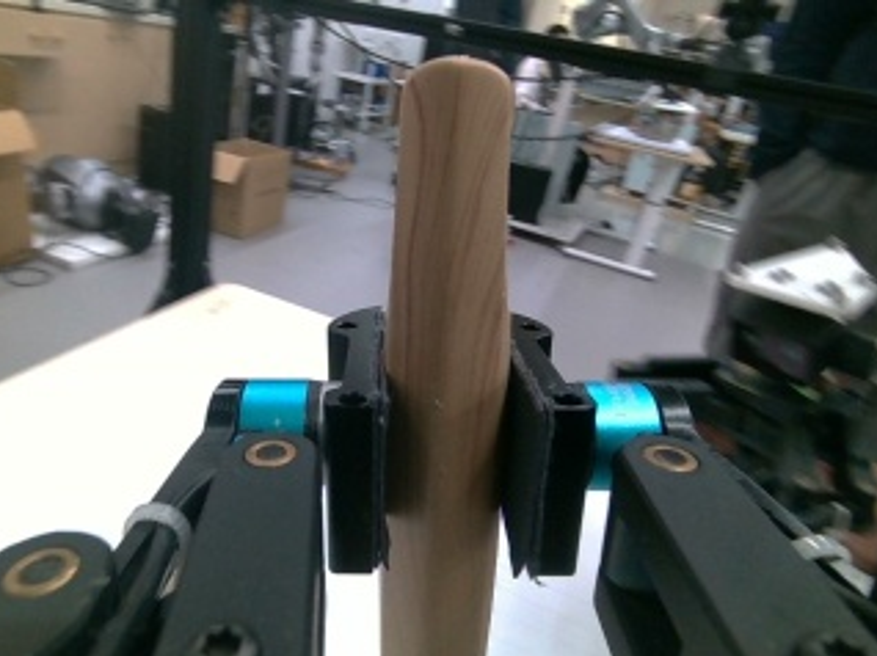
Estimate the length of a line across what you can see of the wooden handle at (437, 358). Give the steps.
Actual size ~ 1.8 cm
Edge pixels: (386, 357), (507, 360)
Size in pixels = sqrt((507 - 386)**2 + (360 - 357)**2) = 121 px
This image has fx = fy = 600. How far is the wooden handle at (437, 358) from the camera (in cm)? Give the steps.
Depth = focal length * actual size / size in pixels = 600 * 1.8 / 121 = 8.9 cm
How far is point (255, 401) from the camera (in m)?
0.085
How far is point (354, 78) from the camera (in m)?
4.875
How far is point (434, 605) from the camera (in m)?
0.095
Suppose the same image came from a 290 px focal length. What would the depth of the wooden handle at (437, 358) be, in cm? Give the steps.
Depth = focal length * actual size / size in pixels = 290 * 1.8 / 121 = 4.3 cm
